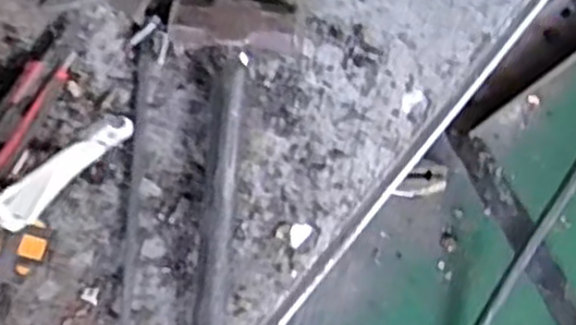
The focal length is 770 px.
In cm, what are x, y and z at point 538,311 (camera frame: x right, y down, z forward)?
(37.8, 22.6, 112.5)

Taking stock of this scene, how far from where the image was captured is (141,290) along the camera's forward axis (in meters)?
0.653

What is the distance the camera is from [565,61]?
119.3 centimetres

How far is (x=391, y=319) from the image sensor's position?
3.808 ft

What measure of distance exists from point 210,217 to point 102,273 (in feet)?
0.342

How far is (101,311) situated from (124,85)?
0.191 metres

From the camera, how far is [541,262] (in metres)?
1.151

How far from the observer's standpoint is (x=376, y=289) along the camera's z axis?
1.173 m

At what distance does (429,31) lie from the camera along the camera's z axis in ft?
2.203

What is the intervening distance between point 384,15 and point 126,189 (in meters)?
0.266

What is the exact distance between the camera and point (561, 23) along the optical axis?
1.213 metres

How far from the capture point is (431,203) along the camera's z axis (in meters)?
1.179

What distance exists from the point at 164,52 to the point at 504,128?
68.4 centimetres

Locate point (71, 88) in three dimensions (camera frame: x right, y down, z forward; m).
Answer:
(-0.180, -0.063, 0.691)

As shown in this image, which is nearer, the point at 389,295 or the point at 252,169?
the point at 252,169

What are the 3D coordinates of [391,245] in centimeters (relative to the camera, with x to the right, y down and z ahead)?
(16.0, 12.9, 118.1)

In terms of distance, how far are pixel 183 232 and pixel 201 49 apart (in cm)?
16.0

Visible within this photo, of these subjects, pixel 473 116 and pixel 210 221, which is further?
pixel 473 116

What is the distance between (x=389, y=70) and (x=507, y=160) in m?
0.591

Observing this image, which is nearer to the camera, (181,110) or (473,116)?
(181,110)

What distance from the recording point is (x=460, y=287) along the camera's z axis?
1148 mm
